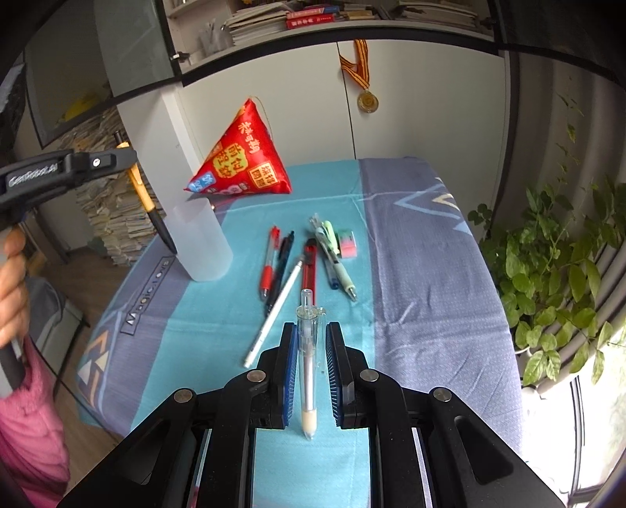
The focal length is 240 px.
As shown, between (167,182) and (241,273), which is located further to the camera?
(167,182)

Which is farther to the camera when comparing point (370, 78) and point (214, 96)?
point (214, 96)

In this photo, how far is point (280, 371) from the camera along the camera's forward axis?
83 mm

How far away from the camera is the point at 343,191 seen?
0.406 m

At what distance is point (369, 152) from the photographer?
67.1 cm

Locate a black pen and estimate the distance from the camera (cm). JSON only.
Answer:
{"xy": [280, 270], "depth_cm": 29.6}

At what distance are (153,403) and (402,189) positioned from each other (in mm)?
474

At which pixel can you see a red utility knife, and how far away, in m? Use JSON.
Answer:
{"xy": [310, 266], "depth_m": 0.292}

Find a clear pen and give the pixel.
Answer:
(307, 352)

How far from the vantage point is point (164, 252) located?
0.389m

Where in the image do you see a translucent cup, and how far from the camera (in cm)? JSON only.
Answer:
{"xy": [204, 238], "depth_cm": 27.4}

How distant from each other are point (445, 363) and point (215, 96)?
0.846m

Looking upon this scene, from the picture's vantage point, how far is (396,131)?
0.604m

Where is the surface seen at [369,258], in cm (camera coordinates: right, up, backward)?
(7.2, 1.1, -28.9)

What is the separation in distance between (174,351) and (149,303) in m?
0.114

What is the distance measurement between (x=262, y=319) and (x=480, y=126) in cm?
80.9

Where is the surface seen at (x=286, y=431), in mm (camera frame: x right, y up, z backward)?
(-21, -138, -168)

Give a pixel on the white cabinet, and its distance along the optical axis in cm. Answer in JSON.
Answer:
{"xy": [305, 98], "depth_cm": 57.0}

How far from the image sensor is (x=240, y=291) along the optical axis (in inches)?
11.40

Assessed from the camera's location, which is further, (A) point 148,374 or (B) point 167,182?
(B) point 167,182

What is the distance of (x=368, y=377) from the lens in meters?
0.078

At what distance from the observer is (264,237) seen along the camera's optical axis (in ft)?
1.180

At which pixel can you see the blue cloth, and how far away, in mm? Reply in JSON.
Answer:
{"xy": [423, 274], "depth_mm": 255}
